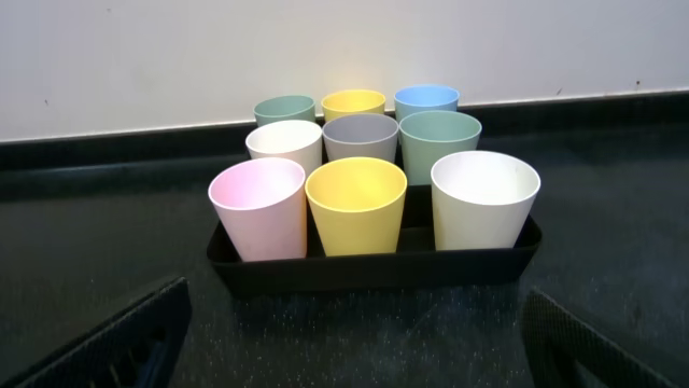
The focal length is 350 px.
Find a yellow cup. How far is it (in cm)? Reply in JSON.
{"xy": [355, 184], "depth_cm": 34.8}
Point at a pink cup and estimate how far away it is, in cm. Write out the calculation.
Pixel: (254, 182)
Opposite edges: (256, 160), (258, 260)
Apparent span = sqrt((258 - 256)^2 + (260 - 160)^2) = 100 px
Actual span ≈ 9.6 cm
Distance = focal length * actual span / apparent span = 350 * 9.6 / 100 = 33.6 cm
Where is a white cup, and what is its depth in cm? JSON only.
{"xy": [487, 184], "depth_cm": 33.0}
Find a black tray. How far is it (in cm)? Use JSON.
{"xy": [420, 267], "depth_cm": 29.9}
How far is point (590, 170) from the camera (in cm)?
47.1
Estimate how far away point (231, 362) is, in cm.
26.8
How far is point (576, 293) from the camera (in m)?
0.301
